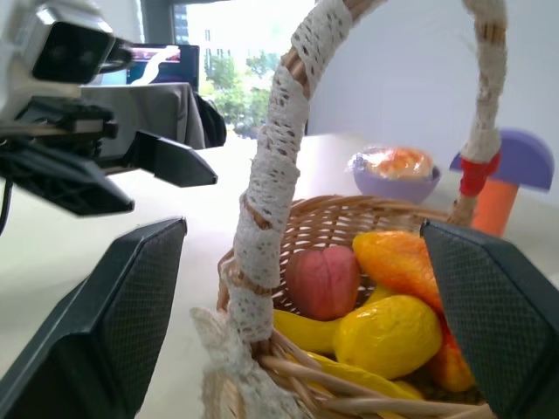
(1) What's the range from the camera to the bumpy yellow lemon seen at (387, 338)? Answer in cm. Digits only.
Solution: 20.2
